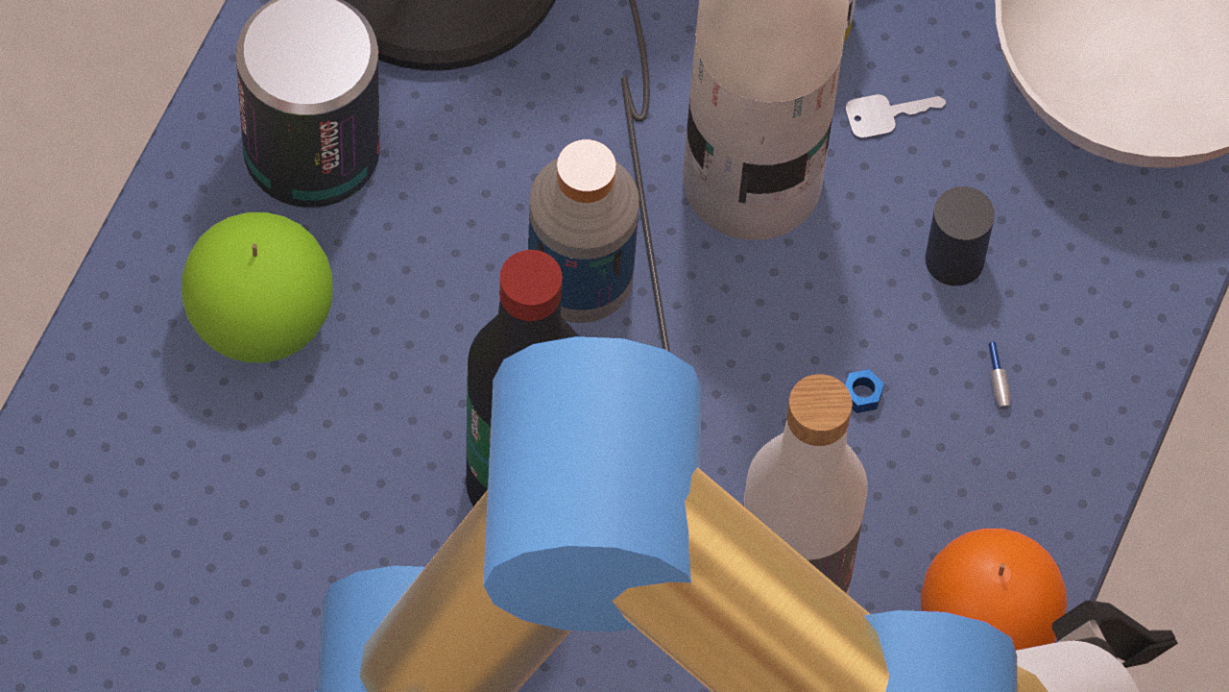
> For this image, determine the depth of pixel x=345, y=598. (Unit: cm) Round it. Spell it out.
two hundred thirty-five centimetres
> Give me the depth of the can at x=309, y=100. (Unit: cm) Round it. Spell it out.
two hundred fifty centimetres
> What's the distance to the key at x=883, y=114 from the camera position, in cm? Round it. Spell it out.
two hundred sixty-three centimetres
